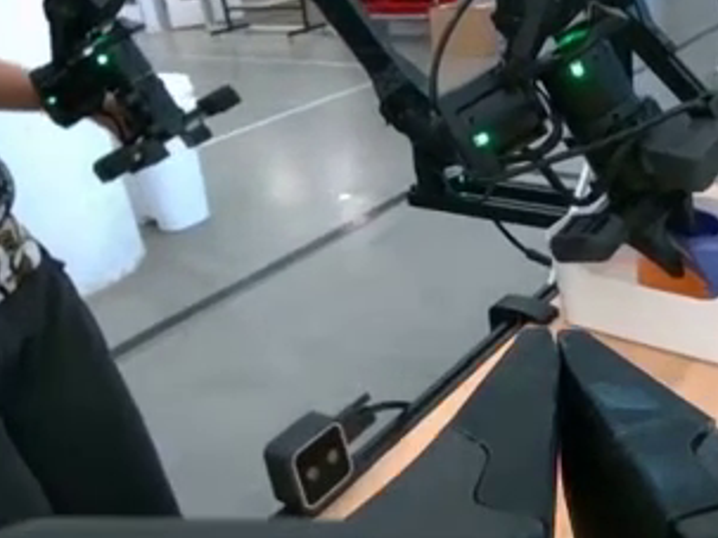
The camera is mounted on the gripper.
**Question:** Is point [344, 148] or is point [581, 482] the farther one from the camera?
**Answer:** point [344, 148]

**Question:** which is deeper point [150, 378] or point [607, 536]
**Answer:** point [150, 378]

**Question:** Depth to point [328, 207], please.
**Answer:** roughly 3.33 m

